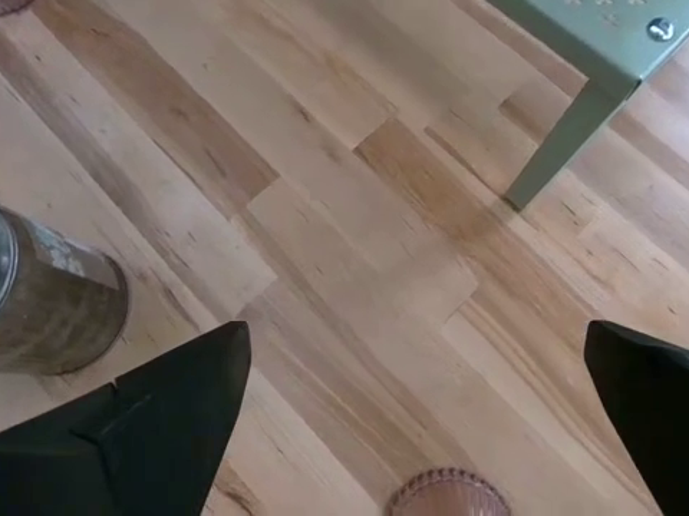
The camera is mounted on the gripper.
you're the gripper. is the silvery ribbed jar at column 3, row 293 less than 88 millimeters from your fingertips?
[A] No [B] Yes
-> [A]
